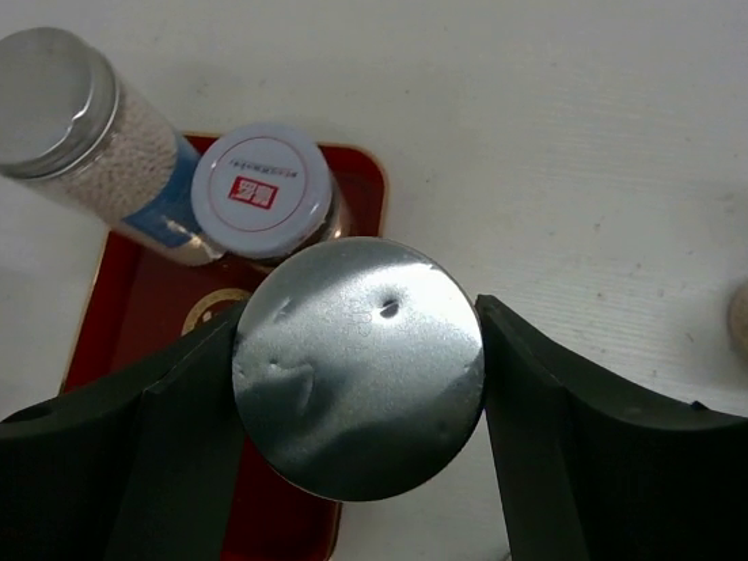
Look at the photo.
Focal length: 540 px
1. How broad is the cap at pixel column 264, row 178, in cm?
6.1cm.
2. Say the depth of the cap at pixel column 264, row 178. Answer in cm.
23.3cm.
